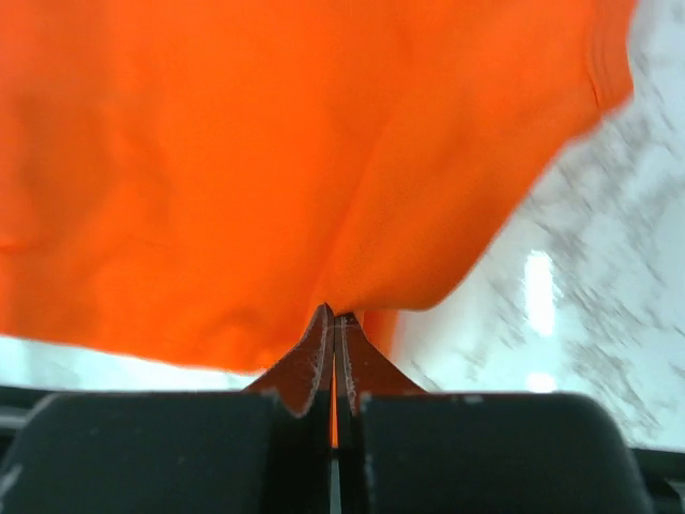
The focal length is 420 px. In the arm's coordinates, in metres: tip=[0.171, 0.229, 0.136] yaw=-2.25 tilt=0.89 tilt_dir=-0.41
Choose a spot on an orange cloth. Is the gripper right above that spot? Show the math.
Orange cloth: at (222, 168)
Where the gripper would land: (399, 286)
Error right in the picture ≈ -0.128 m
Error up in the picture ≈ 0.085 m
Picture right, in the arm's axes = (cos(yaw), sin(yaw)) = (cos(-2.25), sin(-2.25)) = (-0.628, -0.778)
Picture up, in the arm's axes = (-sin(yaw), cos(yaw)) = (0.778, -0.628)
Move = error right × picture right + error up × picture up = -0.128 × (-0.628, -0.778) + 0.085 × (0.778, -0.628) = (0.147, 0.046) m
Goal = tip + move = (0.171, 0.229) + (0.147, 0.046) = (0.318, 0.275) m
Length of the move = √(0.147² + 0.046²) = 0.154 m
Lined up (within 0.02 m)? 0.154 ≥ 0.02, so no
